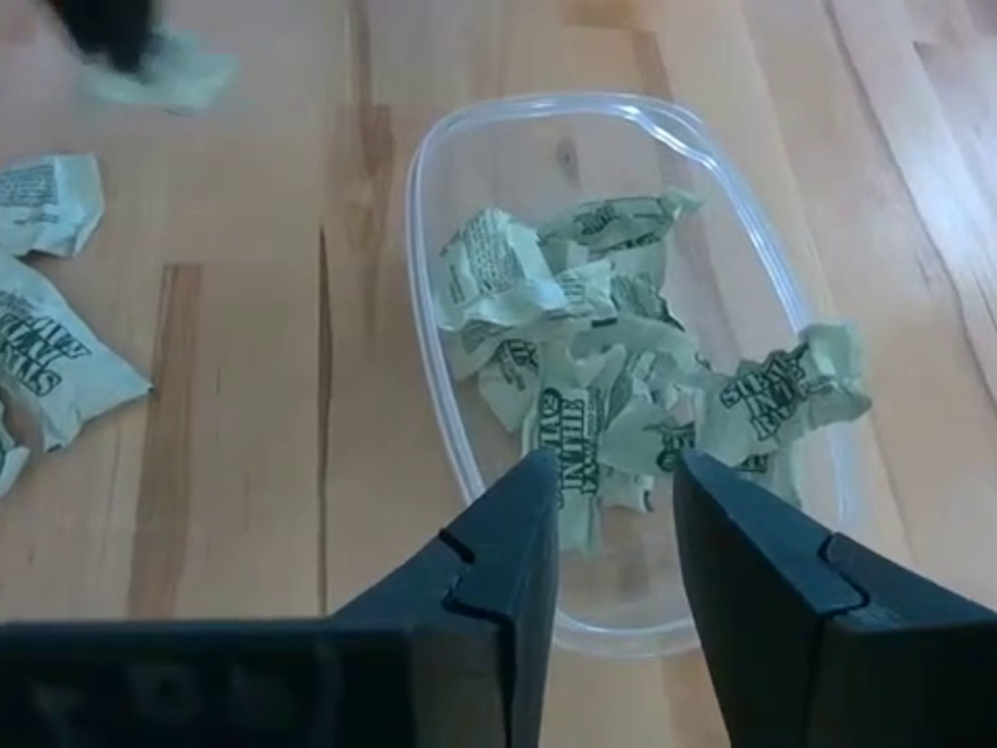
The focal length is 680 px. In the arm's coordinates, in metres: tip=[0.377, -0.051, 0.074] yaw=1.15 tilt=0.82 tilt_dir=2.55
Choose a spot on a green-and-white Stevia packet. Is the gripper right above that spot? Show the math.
Green-and-white Stevia packet: at (1, 312)
Where the gripper would land: (554, 571)
Gap right in the picture ≈ -0.146 m
Gap up in the picture ≈ 0.057 m
Picture right, in the arm's axes = (cos(yaw), sin(yaw)) = (cos(1.15), sin(1.15)) = (0.408, 0.913)
Picture up, in the arm's axes = (-sin(yaw), cos(yaw)) = (-0.913, 0.408)
Move = gap right × picture right + gap up × picture up = -0.146 × (0.408, 0.913) + 0.057 × (-0.913, 0.408) = (-0.112, -0.110) m
New position = tip + move = (0.377, -0.051) + (-0.112, -0.110) = (0.265, -0.161) m
Length of the move = √((-0.112)² + (-0.110)²) = 0.157 m
Lined up (within 0.02 m)? 0.157 ≥ 0.02, so no
